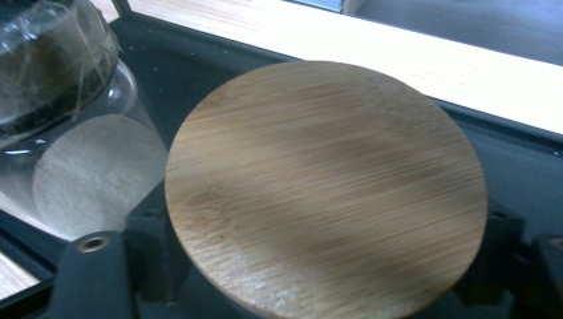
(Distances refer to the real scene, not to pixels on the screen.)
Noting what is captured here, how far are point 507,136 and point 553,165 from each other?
2.7cm

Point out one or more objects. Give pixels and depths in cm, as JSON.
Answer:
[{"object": "round wooden lid", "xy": [325, 190], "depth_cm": 5.2}]

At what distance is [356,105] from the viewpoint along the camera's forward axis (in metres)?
0.064

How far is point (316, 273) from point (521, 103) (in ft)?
0.834

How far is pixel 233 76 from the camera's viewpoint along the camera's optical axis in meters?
0.218

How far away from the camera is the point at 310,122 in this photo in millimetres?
61

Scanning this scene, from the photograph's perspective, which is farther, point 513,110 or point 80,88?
point 513,110

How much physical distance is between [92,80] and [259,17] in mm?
255

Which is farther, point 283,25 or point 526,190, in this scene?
point 283,25

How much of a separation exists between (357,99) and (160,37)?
0.242 m

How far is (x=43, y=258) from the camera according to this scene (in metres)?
0.136

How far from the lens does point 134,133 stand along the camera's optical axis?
0.318ft

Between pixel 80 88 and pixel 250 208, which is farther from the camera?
pixel 80 88

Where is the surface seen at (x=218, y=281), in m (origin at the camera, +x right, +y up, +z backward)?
(-0.009, -0.018, -0.044)

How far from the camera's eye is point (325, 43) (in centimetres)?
26.6

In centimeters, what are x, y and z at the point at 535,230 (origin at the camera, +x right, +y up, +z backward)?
(12.6, -3.5, -14.2)

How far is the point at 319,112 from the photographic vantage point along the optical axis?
6.3 centimetres

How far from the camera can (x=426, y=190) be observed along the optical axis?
51 mm
